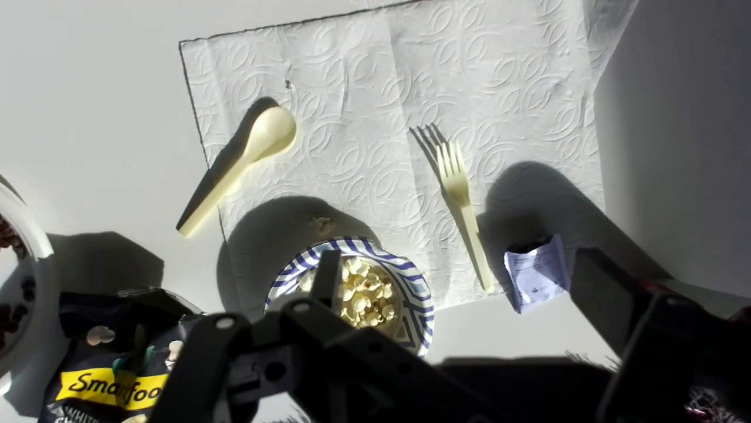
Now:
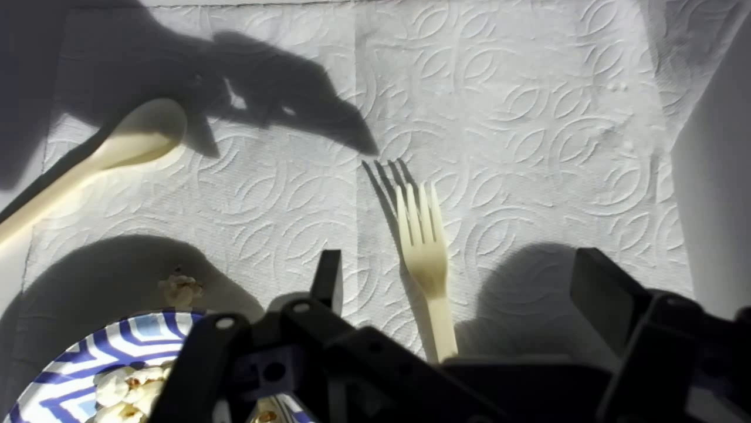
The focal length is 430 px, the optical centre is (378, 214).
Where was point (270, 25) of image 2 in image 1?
[330, 36]
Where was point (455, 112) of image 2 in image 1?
[463, 86]
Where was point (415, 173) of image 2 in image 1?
[443, 131]
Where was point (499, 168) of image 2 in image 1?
[493, 120]
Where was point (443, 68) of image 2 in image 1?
[453, 55]
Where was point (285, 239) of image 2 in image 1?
[372, 185]
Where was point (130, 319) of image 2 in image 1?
[313, 248]
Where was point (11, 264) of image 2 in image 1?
[212, 226]
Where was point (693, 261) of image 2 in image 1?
[602, 159]
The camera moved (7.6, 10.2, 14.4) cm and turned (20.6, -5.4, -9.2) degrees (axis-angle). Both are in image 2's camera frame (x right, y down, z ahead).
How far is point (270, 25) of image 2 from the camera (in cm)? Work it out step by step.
Same point in image 1: (330, 36)
Lens distortion: small
Without the rotation = (330, 36) rotated by (-20.6, 5.4, 9.2) degrees = (388, 198)
Shift in y = 198 - 25 = 173 px
Pixels from centre = 198 - 214 = -16 px
Depth = (focal length * move down - pixels from centre * move ahead) / shift = (430 * 10.2 - (-16) * 14.4) / 173 = (4386 - (-230.4)) / 173 = 4616.4 / 173 = 26.7 cm
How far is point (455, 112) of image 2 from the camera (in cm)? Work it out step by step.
Same point in image 1: (463, 86)
Lens distortion: small
Without the rotation = (463, 86) rotated by (-20.6, 5.4, 9.2) degrees = (510, 261)
Shift in y = 261 - 112 = 149 px
Pixels from centre = 261 - 214 = 47 px
Depth = (focal length * move down - pixels from centre * move ahead) / shift = (430 * 10.2 - 47 * 14.4) / 149 = (4386 - 676.8) / 149 = 3709.2 / 149 = 24.9 cm
